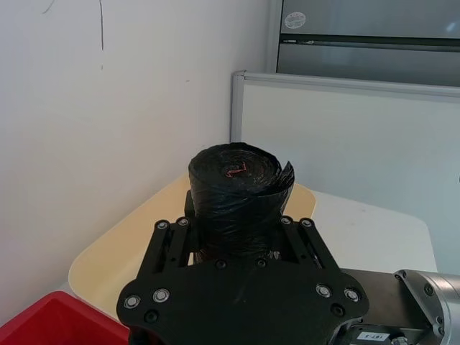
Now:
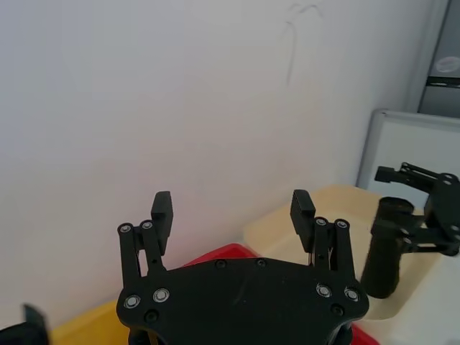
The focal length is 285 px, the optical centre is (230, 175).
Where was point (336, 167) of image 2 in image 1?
[202, 141]
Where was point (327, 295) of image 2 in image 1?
on the gripper
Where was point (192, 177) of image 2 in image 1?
out of view
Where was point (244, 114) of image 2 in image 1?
[33, 98]
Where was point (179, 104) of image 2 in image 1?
out of view
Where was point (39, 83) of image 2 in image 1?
out of view
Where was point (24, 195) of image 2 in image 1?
out of view
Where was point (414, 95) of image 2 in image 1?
[271, 53]
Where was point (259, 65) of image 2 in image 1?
[38, 18]
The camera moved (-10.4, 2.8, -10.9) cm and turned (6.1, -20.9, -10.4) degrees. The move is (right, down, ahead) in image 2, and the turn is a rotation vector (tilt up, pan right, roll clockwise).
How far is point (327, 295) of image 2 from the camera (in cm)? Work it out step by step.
Match in image 1: it moves with the camera, so can't triangulate
Estimated depth ≈ 10.0 cm
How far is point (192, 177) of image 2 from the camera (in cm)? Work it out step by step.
Match in image 1: out of view, so can't triangulate
Estimated depth ≈ 46.6 cm
